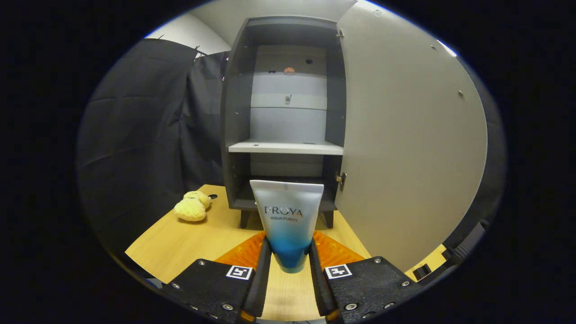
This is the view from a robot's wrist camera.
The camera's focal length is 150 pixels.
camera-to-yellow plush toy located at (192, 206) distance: 45 centimetres
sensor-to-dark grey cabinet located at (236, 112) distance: 41 centimetres
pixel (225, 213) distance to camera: 56 centimetres
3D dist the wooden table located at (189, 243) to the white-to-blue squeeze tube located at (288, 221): 49 centimetres
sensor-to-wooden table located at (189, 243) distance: 34 centimetres
